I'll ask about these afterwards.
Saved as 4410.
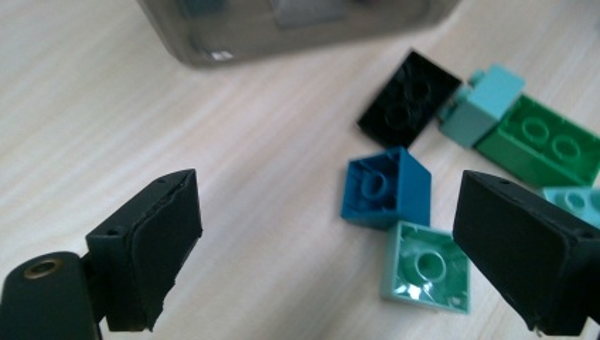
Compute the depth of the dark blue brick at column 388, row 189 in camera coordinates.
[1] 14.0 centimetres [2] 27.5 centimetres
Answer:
[1]
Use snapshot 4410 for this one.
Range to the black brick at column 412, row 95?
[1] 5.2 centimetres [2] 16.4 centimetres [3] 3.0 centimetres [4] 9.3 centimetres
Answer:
[2]
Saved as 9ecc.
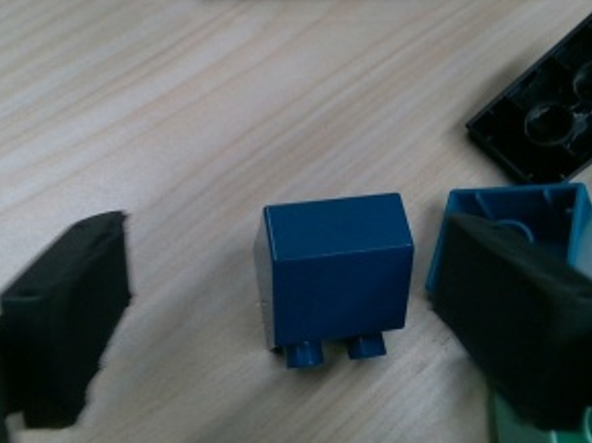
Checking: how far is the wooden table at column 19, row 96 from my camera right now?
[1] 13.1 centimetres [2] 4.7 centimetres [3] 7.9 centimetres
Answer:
[1]
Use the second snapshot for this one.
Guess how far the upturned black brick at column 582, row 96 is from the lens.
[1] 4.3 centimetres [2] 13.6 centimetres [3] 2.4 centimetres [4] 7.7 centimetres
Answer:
[2]
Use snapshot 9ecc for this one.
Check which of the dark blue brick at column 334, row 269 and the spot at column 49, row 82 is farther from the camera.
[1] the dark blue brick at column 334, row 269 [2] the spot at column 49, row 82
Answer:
[2]
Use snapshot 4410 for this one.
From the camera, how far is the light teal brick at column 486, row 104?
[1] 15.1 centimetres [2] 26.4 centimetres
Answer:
[1]
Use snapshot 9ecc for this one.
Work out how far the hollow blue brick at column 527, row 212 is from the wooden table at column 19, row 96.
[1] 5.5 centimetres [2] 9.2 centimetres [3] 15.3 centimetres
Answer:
[3]
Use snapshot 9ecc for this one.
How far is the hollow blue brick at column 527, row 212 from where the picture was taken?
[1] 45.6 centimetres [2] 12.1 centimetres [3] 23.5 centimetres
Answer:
[2]
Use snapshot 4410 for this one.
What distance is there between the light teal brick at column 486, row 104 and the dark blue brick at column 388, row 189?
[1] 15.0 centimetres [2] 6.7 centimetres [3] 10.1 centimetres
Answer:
[2]
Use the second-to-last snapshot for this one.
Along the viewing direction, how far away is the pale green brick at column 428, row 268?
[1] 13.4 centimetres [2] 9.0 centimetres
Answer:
[1]
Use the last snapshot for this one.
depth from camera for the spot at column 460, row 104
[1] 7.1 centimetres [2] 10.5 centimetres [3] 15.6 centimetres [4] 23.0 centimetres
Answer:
[3]
